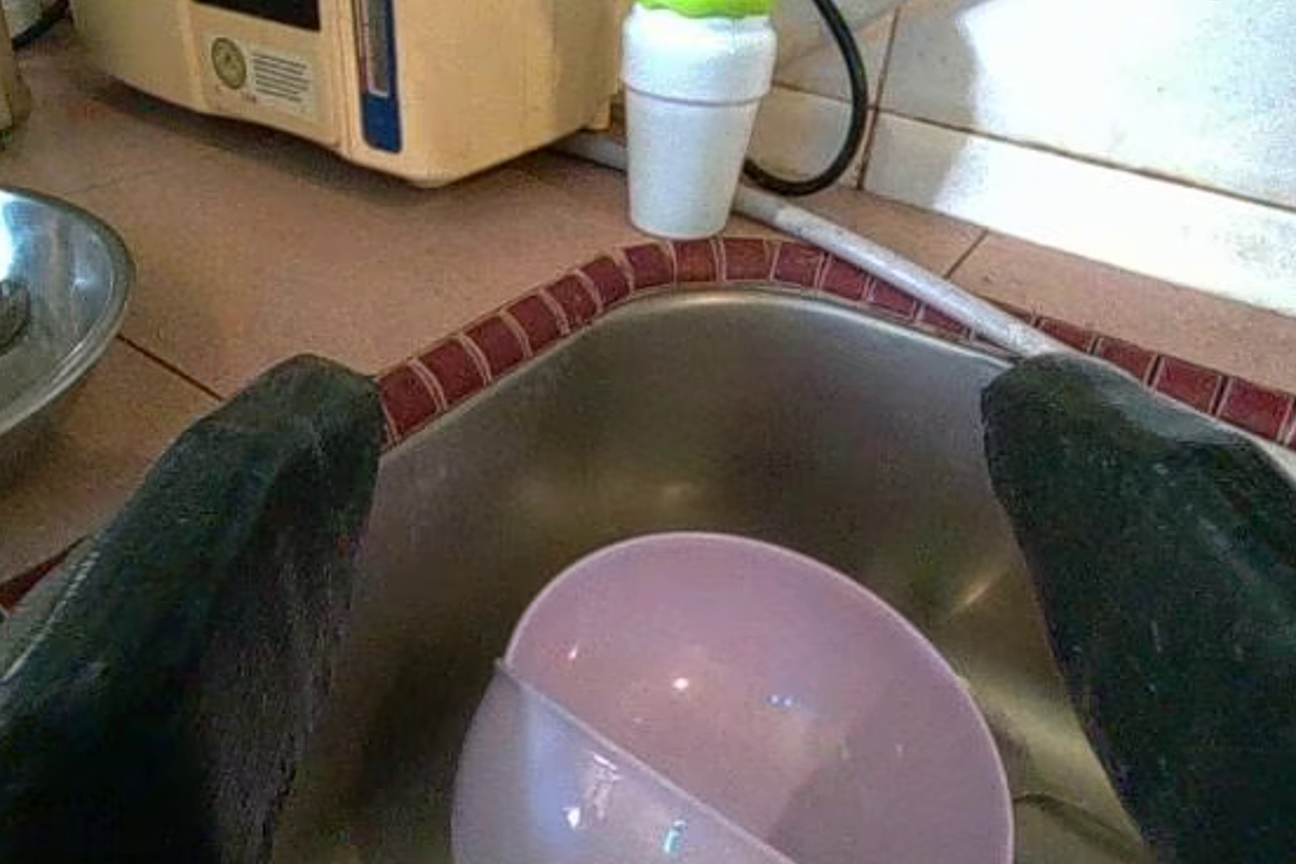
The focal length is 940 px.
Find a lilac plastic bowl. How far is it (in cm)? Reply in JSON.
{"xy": [731, 660], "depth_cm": 28.6}
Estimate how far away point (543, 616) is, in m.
0.272
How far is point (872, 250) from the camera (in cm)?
32.9
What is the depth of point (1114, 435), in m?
0.078
